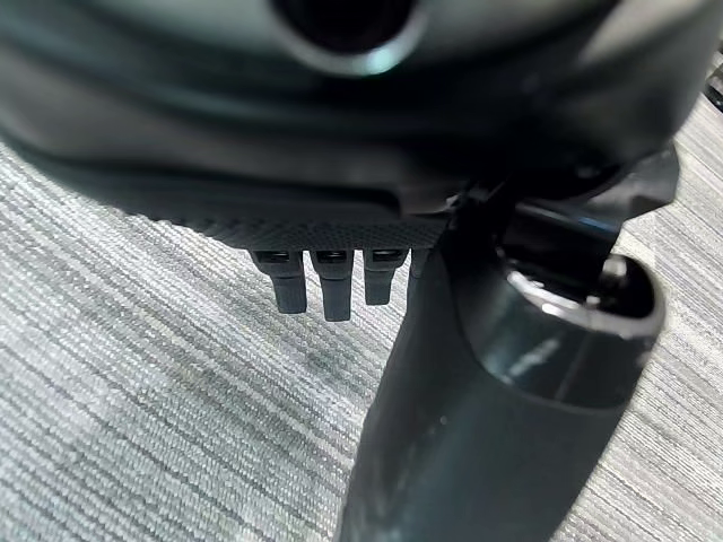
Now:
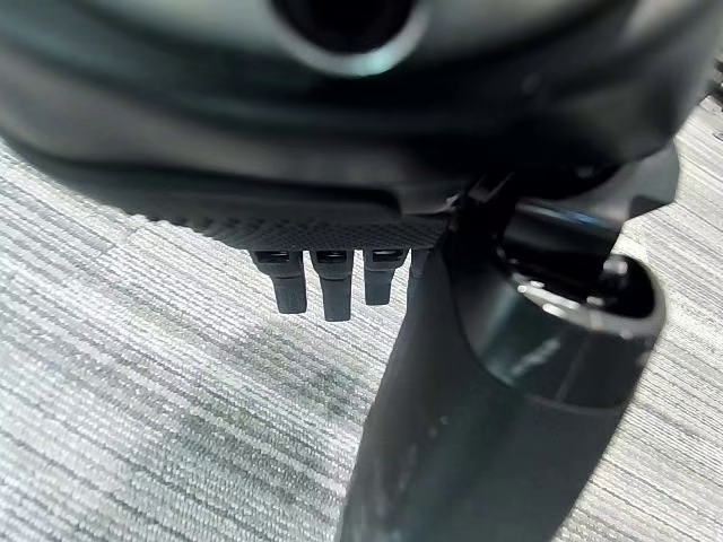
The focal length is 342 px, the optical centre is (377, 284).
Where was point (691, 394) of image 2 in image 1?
[675, 398]
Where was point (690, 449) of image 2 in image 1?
[665, 451]
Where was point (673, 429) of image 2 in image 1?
[651, 429]
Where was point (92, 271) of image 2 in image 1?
hidden
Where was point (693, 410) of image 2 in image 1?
[673, 414]
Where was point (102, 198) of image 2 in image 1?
on the gripper
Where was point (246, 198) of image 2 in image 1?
on the gripper
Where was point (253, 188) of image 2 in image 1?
on the gripper
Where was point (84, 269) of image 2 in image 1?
hidden
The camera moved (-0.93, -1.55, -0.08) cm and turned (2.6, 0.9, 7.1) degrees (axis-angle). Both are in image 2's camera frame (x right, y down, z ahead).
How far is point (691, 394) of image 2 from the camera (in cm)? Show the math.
Match in image 1: (675, 398)
Lens distortion: small
Corrected for the turn = (675, 398) rotated by (-2.6, -0.9, -7.1) degrees = (682, 376)
Shift in y = 376 - 394 = -18 px
Pixels from centre = 376 - 284 = 92 px
Depth = (focal length · move down - pixels from centre · move ahead) / shift = (342 · (-1.55) - 92 · (-0.08)) / (-18) = (-530.1 - (-7.36)) / (-18) = -522.74 / (-18) = 29.0 cm
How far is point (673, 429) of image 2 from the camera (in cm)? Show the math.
Match in image 1: (651, 429)
Lens distortion: small
Corrected for the turn = (651, 429) rotated by (-2.6, -0.9, -7.1) degrees = (664, 410)
Shift in y = 410 - 429 = -19 px
Pixels from centre = 410 - 284 = 126 px
Depth = (focal length · move down - pixels from centre · move ahead) / shift = (342 · (-1.55) - 126 · (-0.08)) / (-19) = (-530.1 - (-10.08)) / (-19) = -520.02 / (-19) = 27.4 cm
